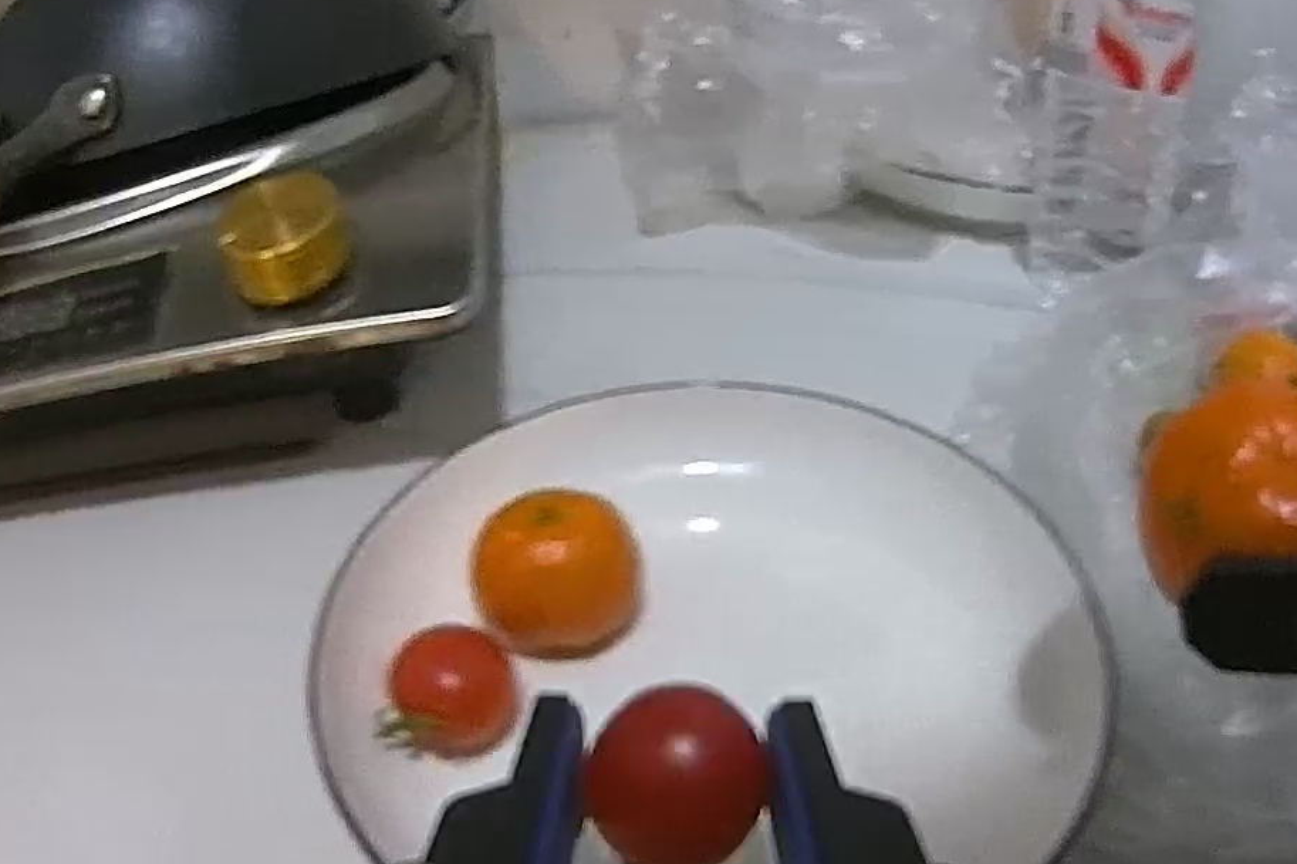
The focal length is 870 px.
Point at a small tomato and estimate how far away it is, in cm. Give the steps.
Position in the image: (452, 688)
Endpoints: (440, 625), (463, 758)
Apparent size = sqrt((463 - 440)**2 + (758 - 625)**2) = 135 px
Actual size ~ 2.9 cm
Distance from the camera = focal length * actual size / apparent size = 870 * 2.9 / 135 = 18.7 cm
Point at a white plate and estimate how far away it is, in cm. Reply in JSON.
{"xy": [818, 503], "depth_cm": 24.0}
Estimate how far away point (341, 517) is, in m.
0.261
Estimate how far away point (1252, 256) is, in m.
0.281
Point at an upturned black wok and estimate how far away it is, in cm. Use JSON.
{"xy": [208, 20], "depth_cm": 29.7}
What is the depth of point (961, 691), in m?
0.195
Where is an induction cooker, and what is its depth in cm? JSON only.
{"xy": [222, 304], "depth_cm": 23.1}
